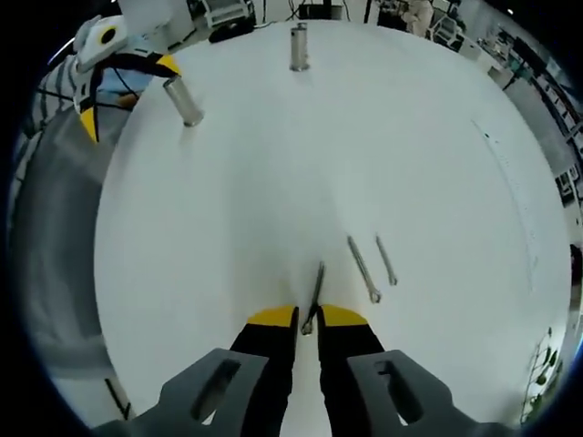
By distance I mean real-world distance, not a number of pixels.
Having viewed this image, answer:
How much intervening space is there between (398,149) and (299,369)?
8.16 inches

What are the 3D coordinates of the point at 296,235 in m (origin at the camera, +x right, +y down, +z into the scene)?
(-0.003, 0.010, 0.138)

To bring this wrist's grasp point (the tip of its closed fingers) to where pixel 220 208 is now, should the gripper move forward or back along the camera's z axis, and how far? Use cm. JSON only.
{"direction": "forward", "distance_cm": 2.0}

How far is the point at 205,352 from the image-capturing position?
0.367ft

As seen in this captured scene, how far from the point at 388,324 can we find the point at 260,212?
0.425 feet

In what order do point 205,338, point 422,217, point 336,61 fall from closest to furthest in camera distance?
1. point 205,338
2. point 422,217
3. point 336,61

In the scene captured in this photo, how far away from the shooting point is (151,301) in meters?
0.122

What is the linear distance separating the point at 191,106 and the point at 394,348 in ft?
0.960

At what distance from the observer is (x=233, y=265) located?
0.434ft

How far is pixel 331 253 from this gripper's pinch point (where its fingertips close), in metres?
0.044

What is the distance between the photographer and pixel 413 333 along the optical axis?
0.375 feet

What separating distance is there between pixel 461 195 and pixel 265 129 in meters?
0.210

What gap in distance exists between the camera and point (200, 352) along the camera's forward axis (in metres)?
0.111

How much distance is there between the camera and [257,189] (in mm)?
149

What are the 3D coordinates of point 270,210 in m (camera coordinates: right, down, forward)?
(-0.023, -0.009, 0.144)

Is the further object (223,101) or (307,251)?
(223,101)

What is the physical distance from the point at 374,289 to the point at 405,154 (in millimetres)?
129

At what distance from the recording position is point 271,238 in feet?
0.453

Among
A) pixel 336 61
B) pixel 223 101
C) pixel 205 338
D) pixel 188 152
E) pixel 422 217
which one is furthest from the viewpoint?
pixel 336 61

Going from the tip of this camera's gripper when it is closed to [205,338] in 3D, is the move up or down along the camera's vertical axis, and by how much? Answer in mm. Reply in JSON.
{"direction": "down", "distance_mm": 28}

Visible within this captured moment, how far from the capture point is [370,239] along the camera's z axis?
0.448 ft

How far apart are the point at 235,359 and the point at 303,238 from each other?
0.095m

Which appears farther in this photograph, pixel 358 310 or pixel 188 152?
pixel 188 152

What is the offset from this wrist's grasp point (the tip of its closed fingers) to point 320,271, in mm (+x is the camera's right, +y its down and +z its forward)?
(9, -27, 5)

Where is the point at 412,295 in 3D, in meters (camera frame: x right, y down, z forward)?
(0.086, 0.057, 0.123)

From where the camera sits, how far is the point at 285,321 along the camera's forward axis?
3.52 inches

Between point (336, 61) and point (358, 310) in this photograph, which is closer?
point (358, 310)
